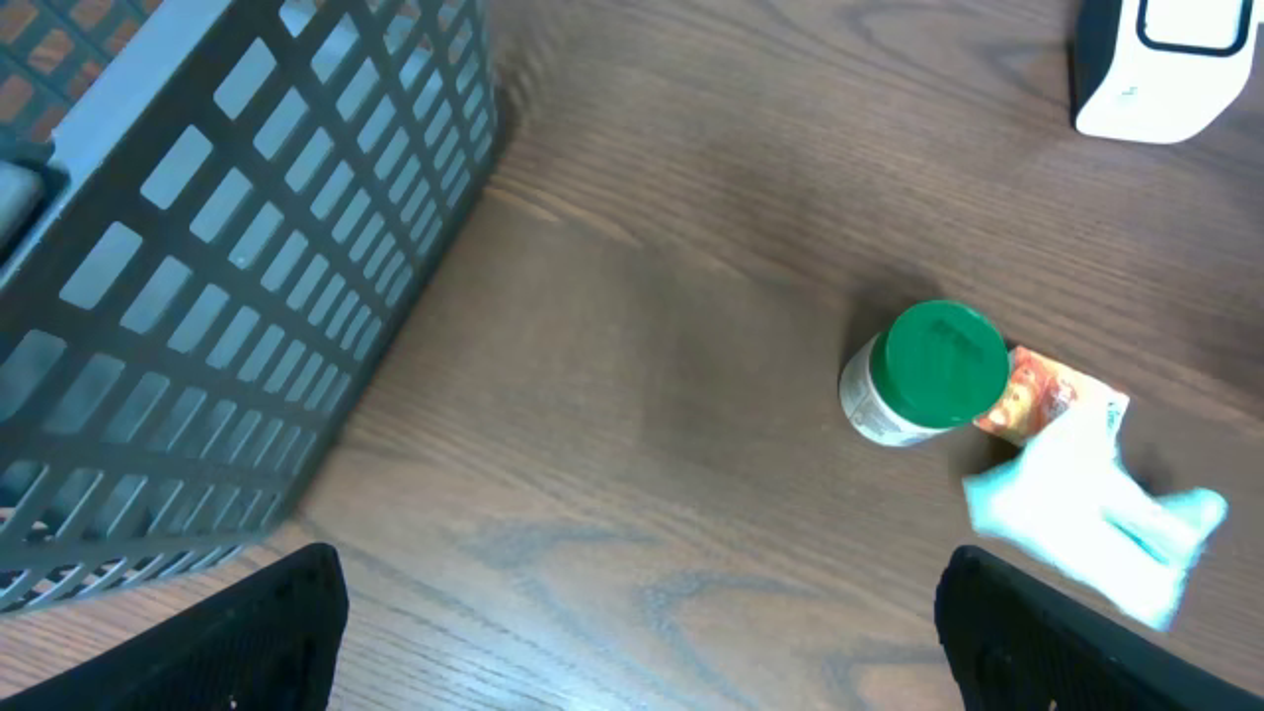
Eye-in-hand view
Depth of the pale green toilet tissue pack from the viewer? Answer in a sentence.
Relative to the camera, the pale green toilet tissue pack sits at a depth of 36.1 cm.
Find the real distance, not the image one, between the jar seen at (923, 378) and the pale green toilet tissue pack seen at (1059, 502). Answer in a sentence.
The distance separating the jar seen at (923, 378) and the pale green toilet tissue pack seen at (1059, 502) is roughly 12.1 cm.
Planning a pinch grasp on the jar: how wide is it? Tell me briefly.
The true width of the jar is 6.3 cm.
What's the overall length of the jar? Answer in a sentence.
Judging from the image, the jar is about 9.6 cm long.
